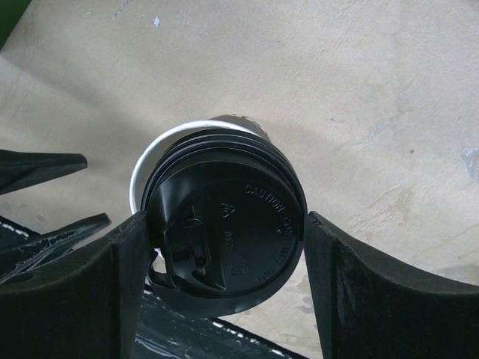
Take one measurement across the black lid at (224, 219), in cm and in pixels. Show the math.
Physical span ≈ 8.3 cm
Opposite edges: (215, 129), (234, 312)
Span in the image = √((234 - 215)² + (312 - 129)²) = 184 px
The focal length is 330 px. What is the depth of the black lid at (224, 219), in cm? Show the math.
Distance from the camera = focal length × physical span / span in the image = 330 × 8.3 / 184 = 14.9 cm
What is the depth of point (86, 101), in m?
0.271
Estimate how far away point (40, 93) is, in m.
0.274
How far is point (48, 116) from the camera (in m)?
0.280
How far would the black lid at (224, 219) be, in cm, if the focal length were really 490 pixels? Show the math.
Distance from the camera = focal length × physical span / span in the image = 490 × 8.3 / 184 = 22.1 cm
